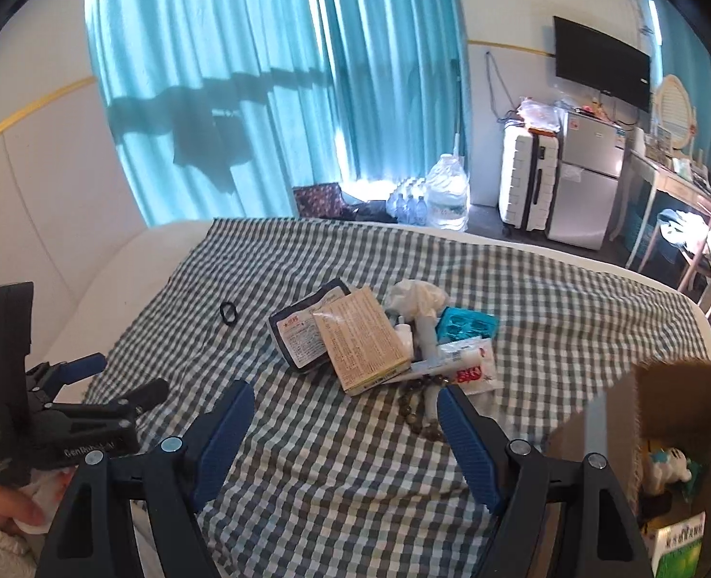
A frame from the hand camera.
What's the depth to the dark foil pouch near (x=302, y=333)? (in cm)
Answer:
The dark foil pouch near (x=302, y=333) sits about 35.7 cm away.
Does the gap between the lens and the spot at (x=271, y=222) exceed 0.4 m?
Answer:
yes
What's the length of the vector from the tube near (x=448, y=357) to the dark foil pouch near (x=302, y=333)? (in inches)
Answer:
It's about 6.9 in.
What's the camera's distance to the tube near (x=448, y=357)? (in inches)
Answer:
11.7 in, roughly.
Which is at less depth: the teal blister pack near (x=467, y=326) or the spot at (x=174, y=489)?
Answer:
It's the spot at (x=174, y=489).
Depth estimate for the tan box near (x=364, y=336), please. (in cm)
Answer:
30.8 cm, roughly.
